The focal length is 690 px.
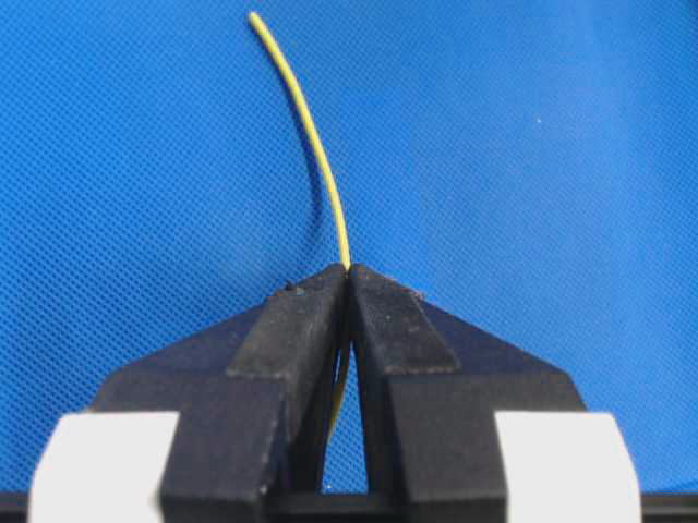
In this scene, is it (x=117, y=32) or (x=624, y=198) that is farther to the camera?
(x=624, y=198)

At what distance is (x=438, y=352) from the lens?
0.089 m

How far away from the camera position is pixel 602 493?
63 mm

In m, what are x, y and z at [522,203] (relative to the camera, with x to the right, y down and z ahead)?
(0.051, -0.015, 0.191)

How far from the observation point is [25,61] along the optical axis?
0.521 feet

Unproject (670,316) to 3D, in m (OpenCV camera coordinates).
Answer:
(0.097, 0.017, 0.200)

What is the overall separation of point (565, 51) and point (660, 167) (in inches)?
1.77

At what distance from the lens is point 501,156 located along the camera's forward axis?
0.191 m

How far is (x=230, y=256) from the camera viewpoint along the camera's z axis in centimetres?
16.6

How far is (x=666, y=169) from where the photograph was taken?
0.681ft

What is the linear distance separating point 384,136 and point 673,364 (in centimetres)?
10.6

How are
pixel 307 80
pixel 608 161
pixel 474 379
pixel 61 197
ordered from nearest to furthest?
pixel 474 379 → pixel 61 197 → pixel 307 80 → pixel 608 161

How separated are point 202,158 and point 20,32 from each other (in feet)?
0.165

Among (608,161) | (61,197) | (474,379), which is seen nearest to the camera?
(474,379)

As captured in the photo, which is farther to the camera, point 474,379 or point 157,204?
point 157,204

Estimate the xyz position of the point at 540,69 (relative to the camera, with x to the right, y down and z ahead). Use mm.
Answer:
(58, -54, 198)

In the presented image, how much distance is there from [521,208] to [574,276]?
0.079 feet

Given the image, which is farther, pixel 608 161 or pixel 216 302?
pixel 608 161

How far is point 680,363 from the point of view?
200 mm

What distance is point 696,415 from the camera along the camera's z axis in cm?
20.0

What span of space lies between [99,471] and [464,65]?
6.18 inches

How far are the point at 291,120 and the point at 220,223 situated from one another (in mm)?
32

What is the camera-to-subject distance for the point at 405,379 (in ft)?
0.250
